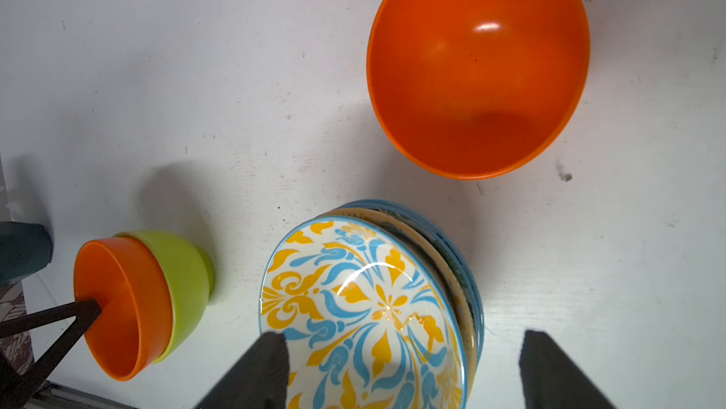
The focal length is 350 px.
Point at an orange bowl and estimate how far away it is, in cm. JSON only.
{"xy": [479, 45], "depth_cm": 21.6}
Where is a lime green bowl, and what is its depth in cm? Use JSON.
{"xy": [183, 260], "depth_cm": 30.6}
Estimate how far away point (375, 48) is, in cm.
19.7
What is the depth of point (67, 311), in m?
0.289
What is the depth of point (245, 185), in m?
0.320
